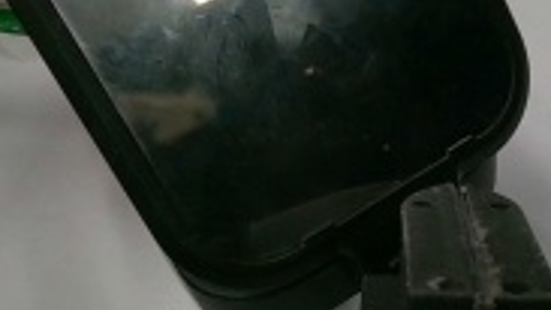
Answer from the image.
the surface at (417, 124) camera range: 5.2 inches
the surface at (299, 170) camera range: 5.1 inches
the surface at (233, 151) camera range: 5.1 inches
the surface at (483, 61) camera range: 5.3 inches
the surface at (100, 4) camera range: 5.2 inches
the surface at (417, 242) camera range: 3.4 inches
